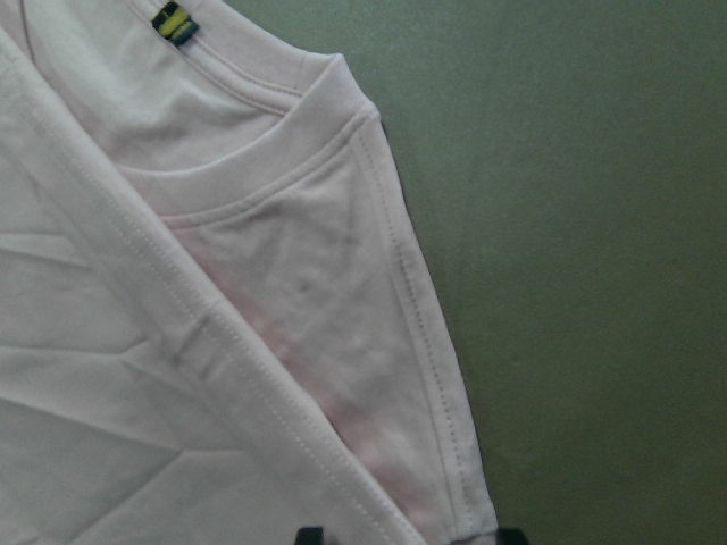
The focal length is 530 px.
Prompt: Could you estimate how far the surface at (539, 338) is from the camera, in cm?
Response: Approximately 15.7 cm.

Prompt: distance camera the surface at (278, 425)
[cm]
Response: Maybe 17.0 cm.

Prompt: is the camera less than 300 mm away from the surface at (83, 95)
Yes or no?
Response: yes

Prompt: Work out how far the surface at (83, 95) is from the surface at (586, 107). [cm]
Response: Around 17.8 cm, point to point.

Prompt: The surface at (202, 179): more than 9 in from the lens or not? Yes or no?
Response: no

